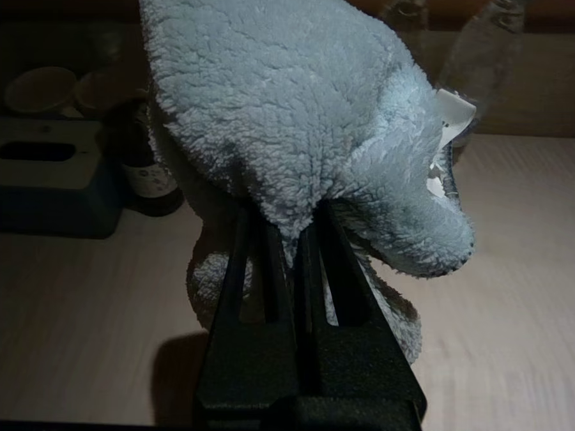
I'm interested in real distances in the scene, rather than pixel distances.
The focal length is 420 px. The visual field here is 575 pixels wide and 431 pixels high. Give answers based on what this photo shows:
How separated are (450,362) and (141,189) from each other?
1.193 feet

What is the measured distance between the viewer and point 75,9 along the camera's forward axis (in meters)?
0.477

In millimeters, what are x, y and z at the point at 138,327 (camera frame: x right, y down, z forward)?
(-153, 115, 410)

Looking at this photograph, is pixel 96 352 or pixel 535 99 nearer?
pixel 96 352

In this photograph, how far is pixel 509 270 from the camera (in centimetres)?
47.7

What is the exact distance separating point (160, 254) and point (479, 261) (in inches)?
14.08

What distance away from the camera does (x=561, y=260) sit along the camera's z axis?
0.488 meters

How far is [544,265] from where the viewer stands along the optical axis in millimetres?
483

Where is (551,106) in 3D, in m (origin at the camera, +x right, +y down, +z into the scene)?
(0.335, -0.140, 0.560)

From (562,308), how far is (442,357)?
146 mm

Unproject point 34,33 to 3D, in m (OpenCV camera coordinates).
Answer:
(-0.314, -0.226, 0.484)

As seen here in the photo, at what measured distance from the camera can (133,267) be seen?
17.76 inches

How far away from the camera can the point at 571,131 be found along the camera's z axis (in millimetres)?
594

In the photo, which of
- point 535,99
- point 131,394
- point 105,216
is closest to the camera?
point 131,394

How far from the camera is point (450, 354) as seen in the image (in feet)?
1.369

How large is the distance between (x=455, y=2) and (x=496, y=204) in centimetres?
23.9

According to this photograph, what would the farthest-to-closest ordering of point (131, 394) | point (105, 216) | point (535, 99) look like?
point (535, 99), point (105, 216), point (131, 394)

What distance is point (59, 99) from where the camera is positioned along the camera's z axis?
486 mm

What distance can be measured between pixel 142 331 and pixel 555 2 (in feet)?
1.835

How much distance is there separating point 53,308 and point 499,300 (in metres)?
0.470

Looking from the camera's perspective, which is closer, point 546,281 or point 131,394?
point 131,394

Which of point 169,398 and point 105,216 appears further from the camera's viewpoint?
point 105,216

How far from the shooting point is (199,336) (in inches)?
16.14
